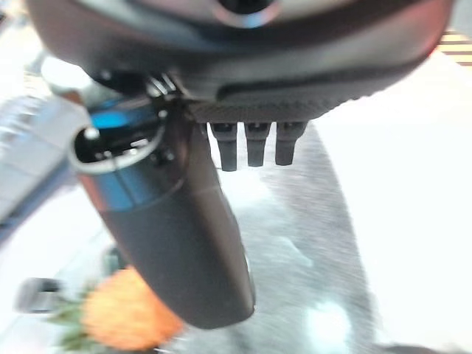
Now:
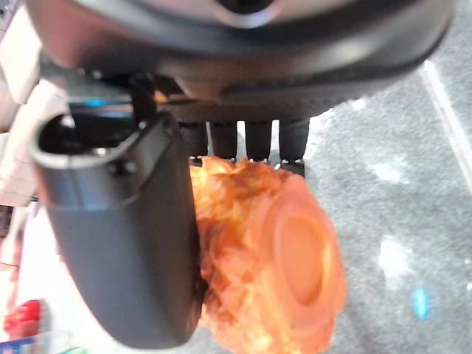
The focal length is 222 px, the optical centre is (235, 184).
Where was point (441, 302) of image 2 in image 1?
out of view
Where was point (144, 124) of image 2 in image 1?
on the gripper
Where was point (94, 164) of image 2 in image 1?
moved
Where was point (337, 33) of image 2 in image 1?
on the gripper
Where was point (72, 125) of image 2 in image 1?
on the gripper
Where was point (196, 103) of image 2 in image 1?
on the gripper
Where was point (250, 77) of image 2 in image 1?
on the gripper
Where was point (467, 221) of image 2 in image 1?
out of view
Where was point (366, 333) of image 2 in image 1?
out of view
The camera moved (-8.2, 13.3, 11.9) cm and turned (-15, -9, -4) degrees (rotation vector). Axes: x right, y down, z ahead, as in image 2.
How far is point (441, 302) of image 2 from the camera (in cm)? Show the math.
Same point in image 1: out of view, so can't triangulate
Estimated depth ≈ 12.2 cm
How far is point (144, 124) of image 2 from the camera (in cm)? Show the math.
Same point in image 1: it moves with the camera, so can't triangulate
Estimated depth ≈ 4.8 cm
